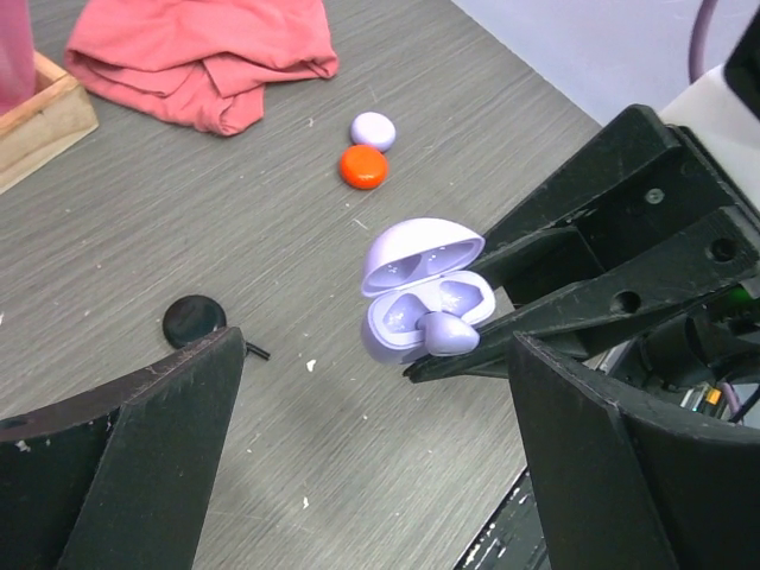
width of the orange disc in scene (mm) = 49
the lavender earbud physical width (mm) = 16
